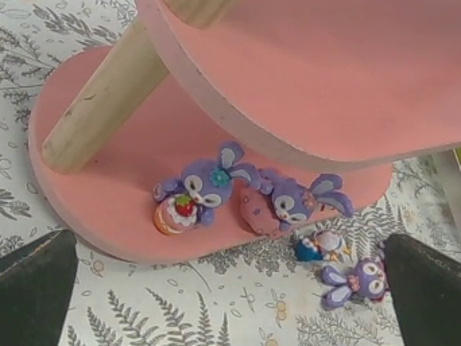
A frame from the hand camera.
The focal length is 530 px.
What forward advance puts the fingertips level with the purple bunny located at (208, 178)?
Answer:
143 mm
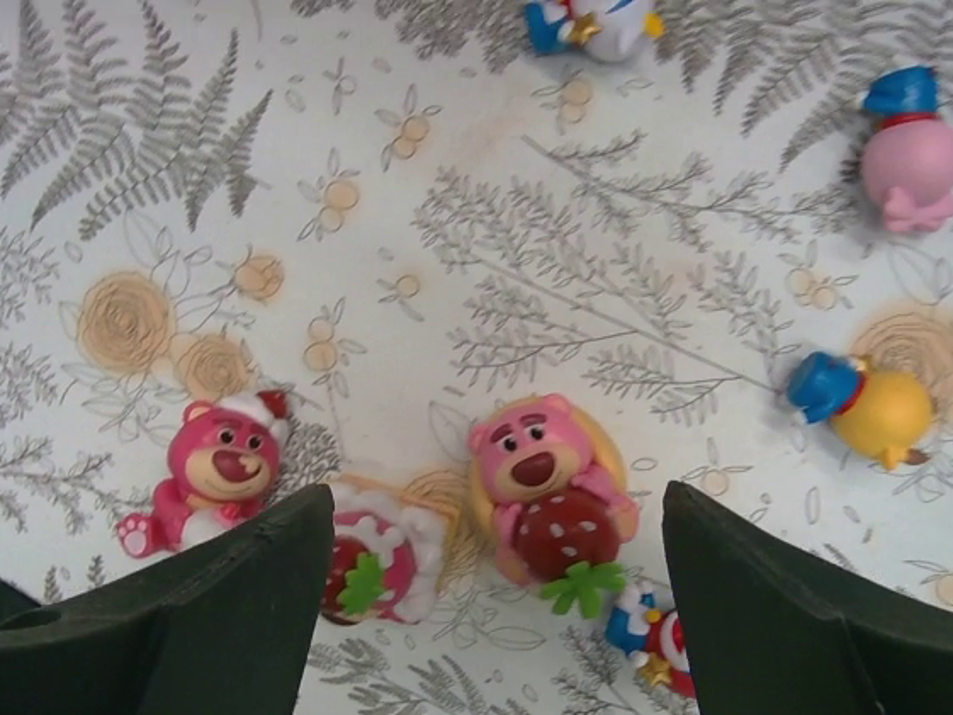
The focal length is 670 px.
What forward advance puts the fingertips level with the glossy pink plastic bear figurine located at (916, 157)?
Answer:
114 mm
